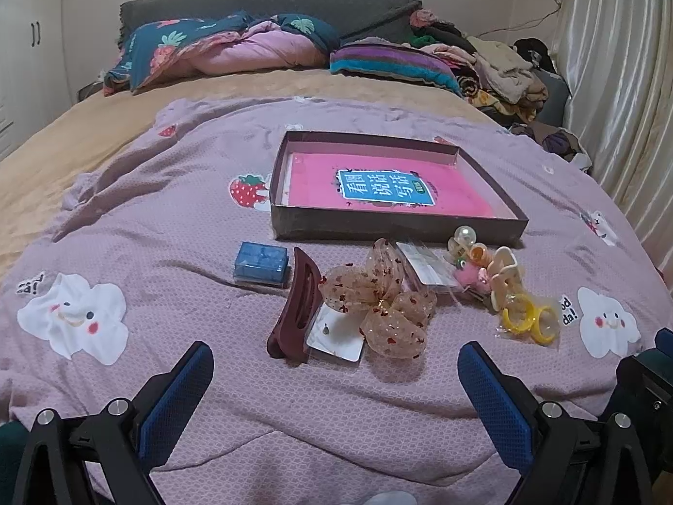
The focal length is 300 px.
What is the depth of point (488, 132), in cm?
68.0
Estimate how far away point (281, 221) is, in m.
0.287
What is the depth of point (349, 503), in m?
0.148
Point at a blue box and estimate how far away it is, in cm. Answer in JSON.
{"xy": [259, 262], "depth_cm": 24.3}
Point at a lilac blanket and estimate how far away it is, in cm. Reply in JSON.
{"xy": [291, 468], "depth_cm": 15.4}
